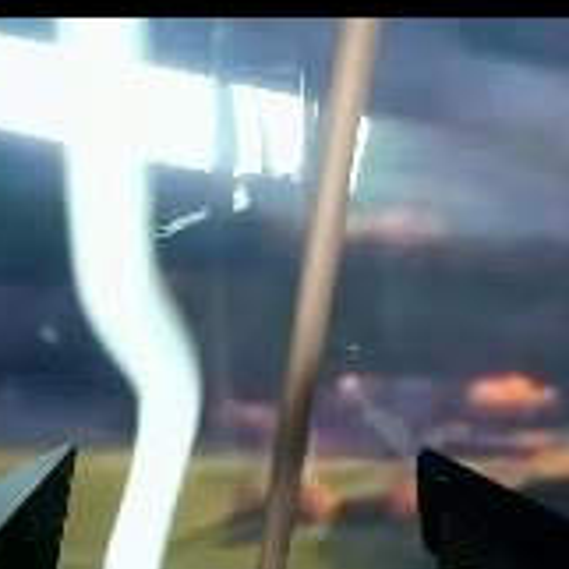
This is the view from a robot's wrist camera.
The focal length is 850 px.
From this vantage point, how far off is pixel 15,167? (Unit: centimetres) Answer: 20.6 centimetres
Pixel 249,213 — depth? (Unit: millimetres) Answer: 210 millimetres
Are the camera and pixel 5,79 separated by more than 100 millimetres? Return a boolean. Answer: True
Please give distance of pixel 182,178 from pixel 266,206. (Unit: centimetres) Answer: 2.2 centimetres
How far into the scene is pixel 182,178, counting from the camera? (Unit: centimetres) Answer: 20.7 centimetres
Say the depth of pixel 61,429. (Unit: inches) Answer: 8.9 inches
